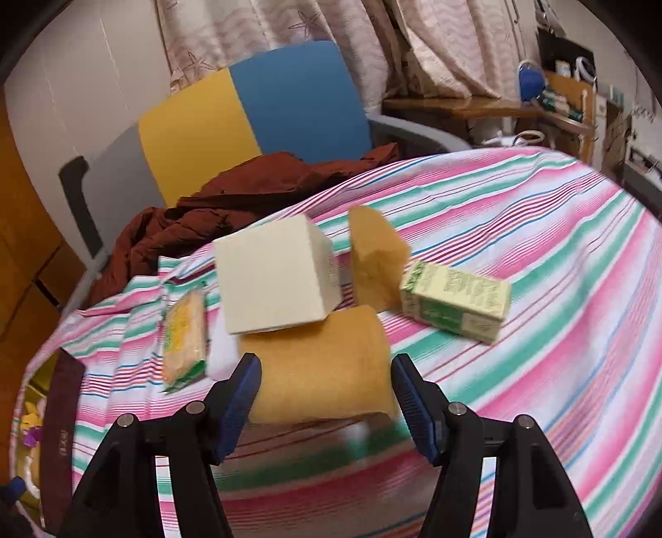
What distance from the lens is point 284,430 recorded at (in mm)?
143

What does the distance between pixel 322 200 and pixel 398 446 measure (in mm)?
262

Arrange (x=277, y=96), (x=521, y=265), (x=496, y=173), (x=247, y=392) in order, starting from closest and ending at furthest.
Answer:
(x=247, y=392) < (x=521, y=265) < (x=496, y=173) < (x=277, y=96)

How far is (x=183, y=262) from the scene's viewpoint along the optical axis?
0.284 m

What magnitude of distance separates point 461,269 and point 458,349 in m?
0.077

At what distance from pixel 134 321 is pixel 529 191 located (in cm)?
54.9

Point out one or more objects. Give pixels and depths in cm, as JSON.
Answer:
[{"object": "cream box", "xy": [273, 277], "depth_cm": 11.9}, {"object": "cracker pack", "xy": [184, 339], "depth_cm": 18.5}, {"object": "striped cloth", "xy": [538, 290], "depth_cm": 15.3}, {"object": "green carton", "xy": [455, 302], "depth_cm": 13.8}, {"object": "yellow sponge", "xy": [323, 373], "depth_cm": 11.0}]

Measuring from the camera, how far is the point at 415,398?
0.081m

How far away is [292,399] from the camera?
10.8 cm

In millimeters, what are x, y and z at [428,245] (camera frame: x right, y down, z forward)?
(98, -41, 223)

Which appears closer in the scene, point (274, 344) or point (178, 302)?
point (274, 344)

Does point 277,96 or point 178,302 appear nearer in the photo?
point 178,302

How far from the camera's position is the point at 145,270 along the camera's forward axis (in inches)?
16.81

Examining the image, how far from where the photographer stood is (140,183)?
67.3 centimetres

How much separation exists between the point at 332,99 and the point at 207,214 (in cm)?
59.7

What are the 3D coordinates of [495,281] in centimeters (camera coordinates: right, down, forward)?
(11.0, -0.5, 13.7)

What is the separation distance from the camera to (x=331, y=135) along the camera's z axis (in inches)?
28.64

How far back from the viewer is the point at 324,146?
744mm
